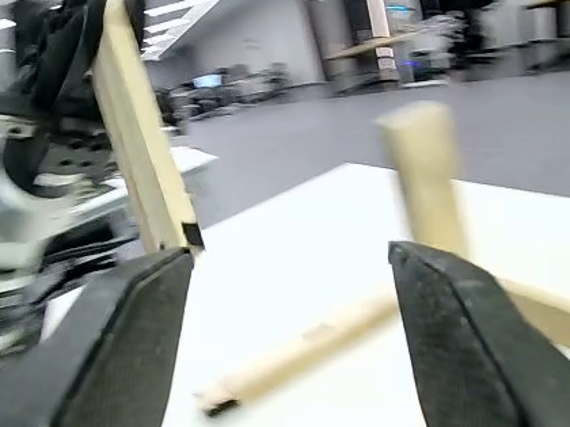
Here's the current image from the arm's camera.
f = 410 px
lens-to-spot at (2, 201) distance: 30.5 cm
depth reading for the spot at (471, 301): 6.5 cm
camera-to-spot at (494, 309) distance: 6.4 cm
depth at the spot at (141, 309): 7.3 cm
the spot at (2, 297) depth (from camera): 37.8 cm
